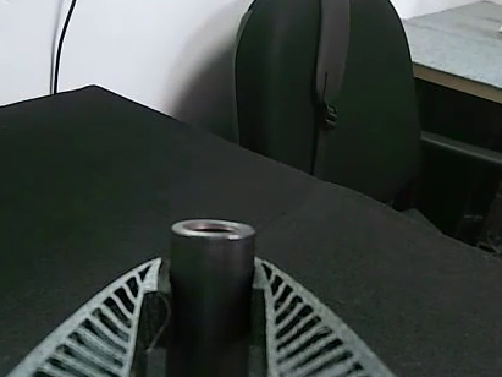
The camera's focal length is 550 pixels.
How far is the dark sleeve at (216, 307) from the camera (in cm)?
12.9
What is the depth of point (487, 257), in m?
0.42
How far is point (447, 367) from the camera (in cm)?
31.2
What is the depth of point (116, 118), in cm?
58.4
